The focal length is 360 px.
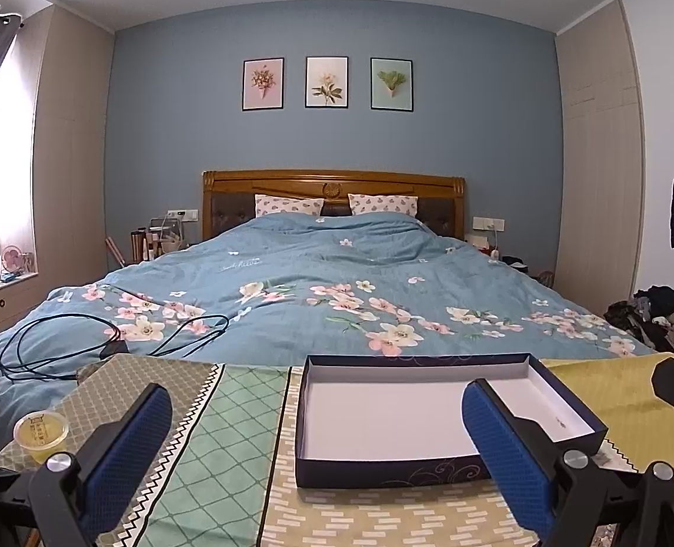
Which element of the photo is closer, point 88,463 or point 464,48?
point 88,463

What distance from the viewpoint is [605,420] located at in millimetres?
312

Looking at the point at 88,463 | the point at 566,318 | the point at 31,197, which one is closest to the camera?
the point at 88,463

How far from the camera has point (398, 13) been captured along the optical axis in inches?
85.50

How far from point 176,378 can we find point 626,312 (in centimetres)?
195.2

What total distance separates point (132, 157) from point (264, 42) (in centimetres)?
135.8

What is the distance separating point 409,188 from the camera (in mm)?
2366

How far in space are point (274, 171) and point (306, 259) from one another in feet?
4.323

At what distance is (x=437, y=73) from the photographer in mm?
2270

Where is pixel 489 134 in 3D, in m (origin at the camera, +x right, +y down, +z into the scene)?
(1.124, -1.013, 2.349)

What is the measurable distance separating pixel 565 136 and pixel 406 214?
1535mm

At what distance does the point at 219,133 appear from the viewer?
239.8 centimetres

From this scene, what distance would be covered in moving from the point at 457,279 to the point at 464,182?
1.317 metres

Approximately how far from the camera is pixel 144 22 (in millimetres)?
2170

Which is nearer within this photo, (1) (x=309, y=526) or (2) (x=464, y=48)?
(1) (x=309, y=526)

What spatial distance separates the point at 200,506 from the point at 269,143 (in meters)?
2.479

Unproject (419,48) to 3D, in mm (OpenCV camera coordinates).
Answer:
(619, -1641, 2230)

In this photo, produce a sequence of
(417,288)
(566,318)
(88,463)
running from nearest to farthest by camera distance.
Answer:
(88,463)
(566,318)
(417,288)

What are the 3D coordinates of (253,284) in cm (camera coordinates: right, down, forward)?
(-24.3, 3.2, 103.5)

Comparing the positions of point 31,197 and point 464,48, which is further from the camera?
point 464,48

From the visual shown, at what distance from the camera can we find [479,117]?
2.325m

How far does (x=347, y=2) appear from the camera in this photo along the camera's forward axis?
85.19 inches

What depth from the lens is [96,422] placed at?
0.287 m
